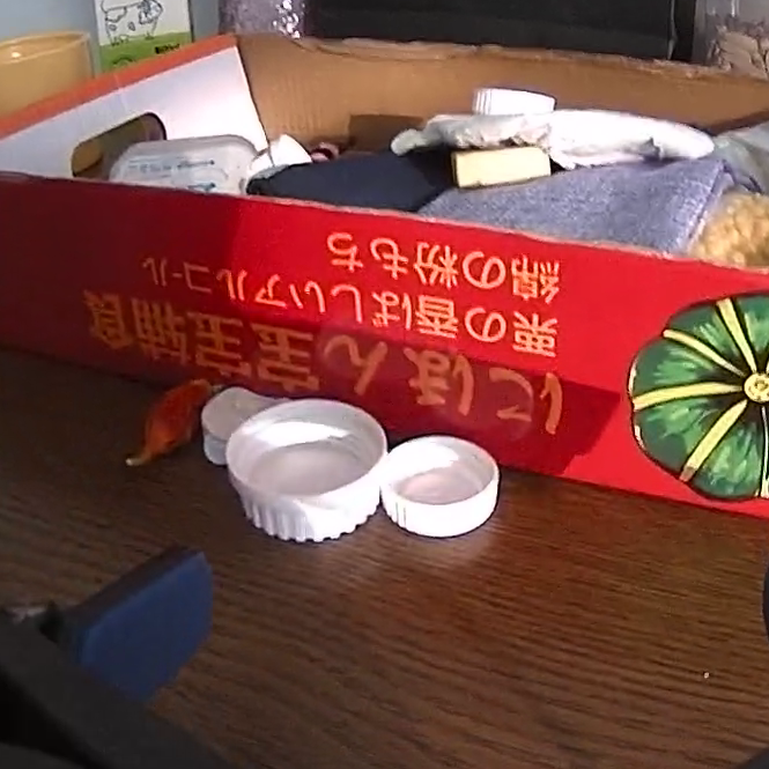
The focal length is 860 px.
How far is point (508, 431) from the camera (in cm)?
22.3
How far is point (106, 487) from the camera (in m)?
0.220
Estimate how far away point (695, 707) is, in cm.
16.4
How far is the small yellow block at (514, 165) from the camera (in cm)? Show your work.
Actual span ≈ 3.2 cm
Opposite edges: (453, 170), (551, 162)
Span in the image = √((551 − 453)² + (170 − 162)²) = 98 px
Depth = focal length × actual span / span in the image = 860 × 3.2 / 98 = 28.1 cm
